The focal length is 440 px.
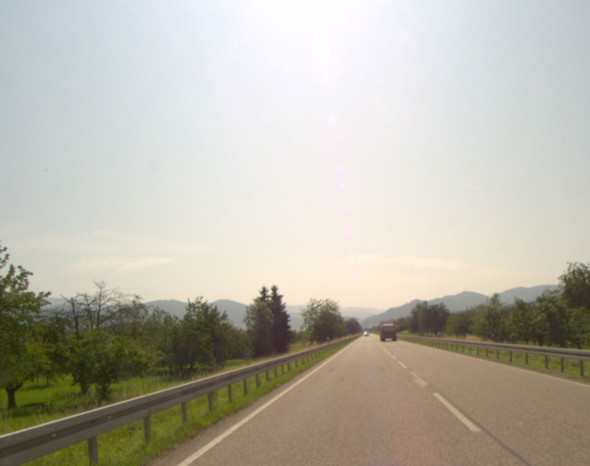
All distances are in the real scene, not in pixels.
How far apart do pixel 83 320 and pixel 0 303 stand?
64.2ft

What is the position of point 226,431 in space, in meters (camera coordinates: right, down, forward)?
(-1.20, 3.49, 7.54)

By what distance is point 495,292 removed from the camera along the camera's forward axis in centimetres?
3666

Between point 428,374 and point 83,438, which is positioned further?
point 428,374

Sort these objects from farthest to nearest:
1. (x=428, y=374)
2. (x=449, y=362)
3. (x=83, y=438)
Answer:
(x=449, y=362), (x=428, y=374), (x=83, y=438)

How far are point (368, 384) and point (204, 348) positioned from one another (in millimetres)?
39491

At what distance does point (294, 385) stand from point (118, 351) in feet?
85.3

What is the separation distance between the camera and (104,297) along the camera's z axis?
146 ft

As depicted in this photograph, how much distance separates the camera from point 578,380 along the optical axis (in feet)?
36.8

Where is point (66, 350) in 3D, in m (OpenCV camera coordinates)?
(-16.67, 8.90, 34.73)

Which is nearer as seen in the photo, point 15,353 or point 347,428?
point 347,428

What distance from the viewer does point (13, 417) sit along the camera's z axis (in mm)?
30520

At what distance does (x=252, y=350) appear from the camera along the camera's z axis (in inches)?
2721

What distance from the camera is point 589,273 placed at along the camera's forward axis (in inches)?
2536

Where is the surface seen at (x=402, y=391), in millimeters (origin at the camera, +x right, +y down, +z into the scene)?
(2951, 4228, 11124)

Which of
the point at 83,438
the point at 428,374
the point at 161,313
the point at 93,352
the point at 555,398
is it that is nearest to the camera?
the point at 83,438

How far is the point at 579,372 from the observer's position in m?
13.5

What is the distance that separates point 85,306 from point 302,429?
127 feet

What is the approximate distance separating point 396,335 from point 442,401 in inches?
2375

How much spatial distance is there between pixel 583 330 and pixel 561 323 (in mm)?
21038

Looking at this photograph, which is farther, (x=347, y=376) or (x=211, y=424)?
(x=347, y=376)

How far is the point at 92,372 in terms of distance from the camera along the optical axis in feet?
107

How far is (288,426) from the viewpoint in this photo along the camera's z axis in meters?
7.61
